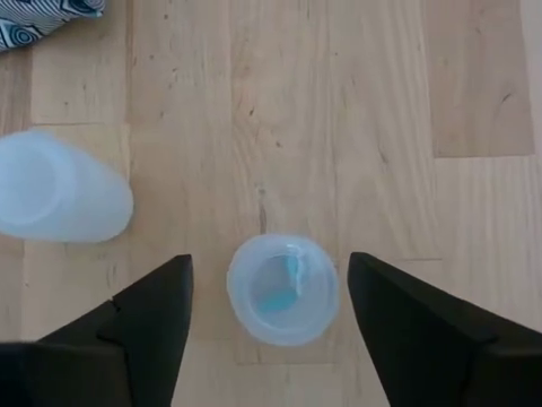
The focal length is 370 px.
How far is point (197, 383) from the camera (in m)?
0.155
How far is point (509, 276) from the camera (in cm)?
16.0
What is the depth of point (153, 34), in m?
0.171
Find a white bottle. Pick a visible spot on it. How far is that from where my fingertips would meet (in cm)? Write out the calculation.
Where the fingertips would meet: at (269, 269), depth ≈ 10.9 cm
White bottle: at (53, 197), depth ≈ 10.4 cm
Ahead = object depth − fingertip depth = 10.4 − 10.9 = -0.5 cm
Right of the fingertips ≈ -6.2 cm
Down from the fingertips ≈ -2.1 cm
Distance = √(ahead² + right² + down²) = √((-0.5)² + (-6.2)² + (-2.1)²) = 6.6 cm
